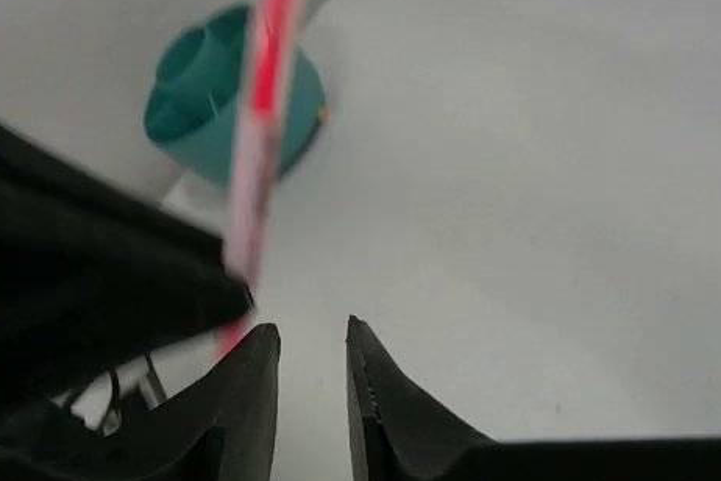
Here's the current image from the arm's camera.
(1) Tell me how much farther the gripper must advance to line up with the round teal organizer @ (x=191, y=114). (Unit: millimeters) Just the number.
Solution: 352
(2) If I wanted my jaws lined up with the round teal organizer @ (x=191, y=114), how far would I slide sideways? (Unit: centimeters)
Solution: left: 11.6
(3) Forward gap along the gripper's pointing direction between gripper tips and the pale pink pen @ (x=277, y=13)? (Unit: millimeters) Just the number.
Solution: 39
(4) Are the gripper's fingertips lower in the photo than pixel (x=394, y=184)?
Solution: yes
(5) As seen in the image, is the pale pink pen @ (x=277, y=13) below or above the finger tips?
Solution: above
